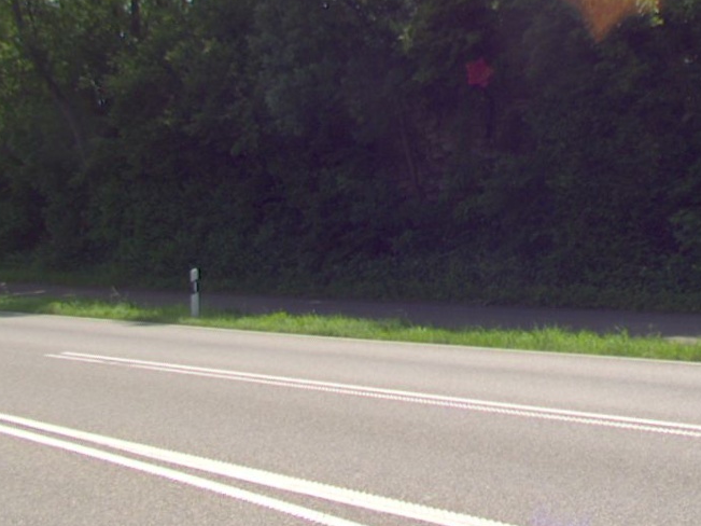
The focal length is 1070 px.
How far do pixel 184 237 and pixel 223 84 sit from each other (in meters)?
5.61

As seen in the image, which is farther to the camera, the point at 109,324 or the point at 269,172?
the point at 269,172

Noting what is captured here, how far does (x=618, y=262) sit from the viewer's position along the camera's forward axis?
22.6m

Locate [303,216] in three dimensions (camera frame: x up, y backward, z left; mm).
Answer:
(1328, -31143, 1299)

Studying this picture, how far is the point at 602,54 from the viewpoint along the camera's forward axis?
70.7 feet

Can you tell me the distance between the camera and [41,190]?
43.7 m

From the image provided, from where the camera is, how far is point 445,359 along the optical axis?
45.4ft

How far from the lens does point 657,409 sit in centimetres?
924

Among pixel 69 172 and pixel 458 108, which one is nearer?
pixel 458 108

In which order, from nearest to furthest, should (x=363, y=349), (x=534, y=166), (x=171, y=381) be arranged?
1. (x=171, y=381)
2. (x=363, y=349)
3. (x=534, y=166)

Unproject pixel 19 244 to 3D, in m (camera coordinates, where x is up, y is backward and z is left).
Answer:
(0.81, -45.98, 13.53)

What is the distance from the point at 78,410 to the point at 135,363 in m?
4.02

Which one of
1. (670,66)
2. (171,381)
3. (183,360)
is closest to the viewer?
(171,381)

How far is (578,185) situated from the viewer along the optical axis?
2281cm

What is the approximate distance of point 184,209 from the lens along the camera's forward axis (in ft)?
115

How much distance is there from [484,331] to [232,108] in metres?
17.2

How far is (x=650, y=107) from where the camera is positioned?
71.1 ft

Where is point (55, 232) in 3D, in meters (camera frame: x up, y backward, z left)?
(1.16, -42.02, 11.06)

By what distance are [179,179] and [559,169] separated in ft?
52.5

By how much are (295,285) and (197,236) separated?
17.1 feet

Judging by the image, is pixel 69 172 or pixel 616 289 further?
pixel 69 172

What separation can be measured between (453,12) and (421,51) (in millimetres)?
1079

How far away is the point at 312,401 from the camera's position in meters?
10.4
